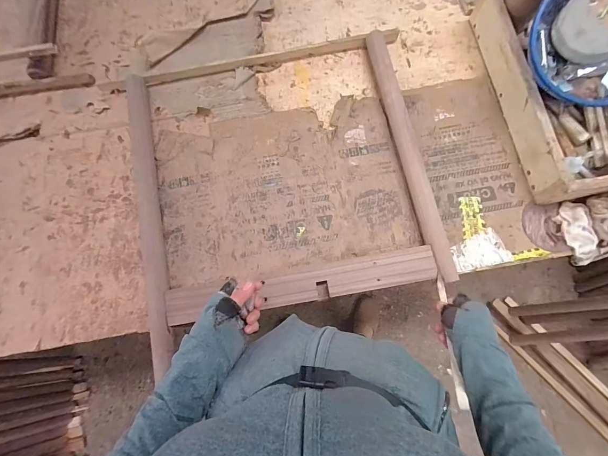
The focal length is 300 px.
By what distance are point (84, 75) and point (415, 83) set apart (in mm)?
753

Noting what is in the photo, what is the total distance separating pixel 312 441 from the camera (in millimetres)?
220

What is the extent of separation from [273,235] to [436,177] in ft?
1.21

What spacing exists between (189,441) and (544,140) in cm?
72.7

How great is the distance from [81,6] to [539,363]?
1.96 meters

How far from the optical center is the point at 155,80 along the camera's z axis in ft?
2.18

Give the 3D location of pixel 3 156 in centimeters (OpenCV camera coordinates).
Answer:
(-65.6, -15.7, 65.8)

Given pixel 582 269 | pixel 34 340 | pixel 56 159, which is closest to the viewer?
pixel 34 340

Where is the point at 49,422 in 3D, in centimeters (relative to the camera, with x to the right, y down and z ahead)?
(-92.3, 70.4, 109.3)

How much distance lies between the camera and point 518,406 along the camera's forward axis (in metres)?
0.36

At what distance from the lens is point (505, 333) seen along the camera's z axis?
1297 millimetres

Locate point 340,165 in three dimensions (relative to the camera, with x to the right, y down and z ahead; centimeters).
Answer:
(8.0, -13.5, 64.6)

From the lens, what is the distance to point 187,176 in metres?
0.64

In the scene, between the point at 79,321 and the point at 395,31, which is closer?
the point at 79,321

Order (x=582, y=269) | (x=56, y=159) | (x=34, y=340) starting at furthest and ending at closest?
(x=582, y=269) → (x=56, y=159) → (x=34, y=340)

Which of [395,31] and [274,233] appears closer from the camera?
[274,233]

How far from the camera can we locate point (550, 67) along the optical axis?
584mm

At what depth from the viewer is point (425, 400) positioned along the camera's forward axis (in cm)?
35.4

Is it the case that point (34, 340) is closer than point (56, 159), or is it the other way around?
point (34, 340)

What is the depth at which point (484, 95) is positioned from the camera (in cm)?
67.0

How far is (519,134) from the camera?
0.63m

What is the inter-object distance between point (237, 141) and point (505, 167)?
58.2 centimetres

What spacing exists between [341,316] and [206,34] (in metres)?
1.15
